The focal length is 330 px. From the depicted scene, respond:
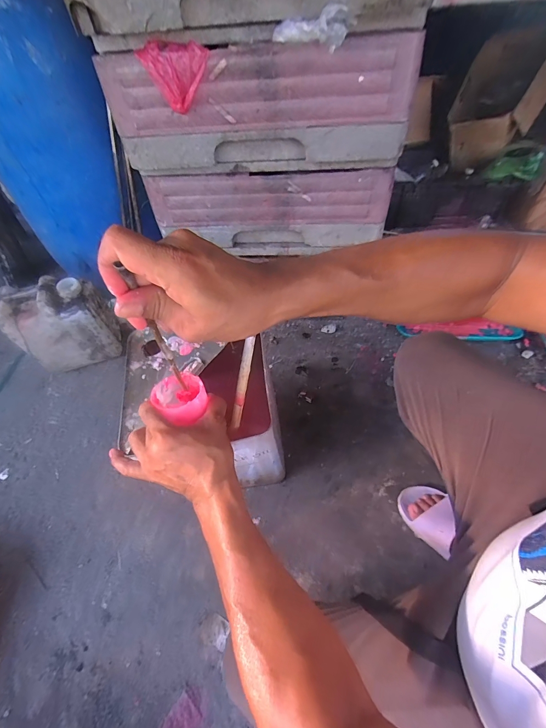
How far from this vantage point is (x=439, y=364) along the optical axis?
456mm

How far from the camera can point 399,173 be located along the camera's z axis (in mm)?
1186

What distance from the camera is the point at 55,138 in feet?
2.468

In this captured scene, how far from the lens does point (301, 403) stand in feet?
2.851

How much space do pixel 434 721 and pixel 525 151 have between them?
4.934 ft

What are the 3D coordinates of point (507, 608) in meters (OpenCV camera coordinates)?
(0.210, 0.219, 0.279)

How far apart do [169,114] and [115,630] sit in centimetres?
104.3

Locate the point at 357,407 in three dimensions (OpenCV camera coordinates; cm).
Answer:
(22.6, 11.9, 86.0)

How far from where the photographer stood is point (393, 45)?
1.812 feet

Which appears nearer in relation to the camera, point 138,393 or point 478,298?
point 478,298

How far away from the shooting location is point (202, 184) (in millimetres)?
788

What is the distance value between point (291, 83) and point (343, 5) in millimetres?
128

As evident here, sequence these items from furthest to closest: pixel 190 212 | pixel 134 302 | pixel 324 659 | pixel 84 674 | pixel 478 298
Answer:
pixel 190 212 > pixel 84 674 > pixel 478 298 > pixel 324 659 > pixel 134 302

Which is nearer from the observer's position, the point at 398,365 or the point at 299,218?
the point at 398,365

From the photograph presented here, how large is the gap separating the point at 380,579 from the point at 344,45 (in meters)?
0.989

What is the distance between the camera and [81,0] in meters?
0.559

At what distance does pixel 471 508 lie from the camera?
438 millimetres

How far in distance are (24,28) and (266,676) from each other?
3.489 ft

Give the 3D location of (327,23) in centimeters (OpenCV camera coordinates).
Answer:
(8.4, -51.9, 52.5)

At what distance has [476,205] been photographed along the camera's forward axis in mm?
1216

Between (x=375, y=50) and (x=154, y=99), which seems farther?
(x=154, y=99)

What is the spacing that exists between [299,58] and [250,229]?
1.178 feet

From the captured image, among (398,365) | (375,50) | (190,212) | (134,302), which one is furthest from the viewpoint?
(190,212)
